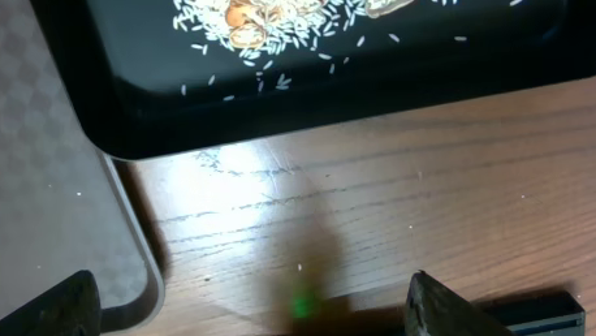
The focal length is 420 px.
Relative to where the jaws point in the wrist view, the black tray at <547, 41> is 3.3cm up.
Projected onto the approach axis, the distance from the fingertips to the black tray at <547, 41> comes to 16.3cm.
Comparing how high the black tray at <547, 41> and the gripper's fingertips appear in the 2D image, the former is higher.
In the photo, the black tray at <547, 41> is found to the right of the gripper.
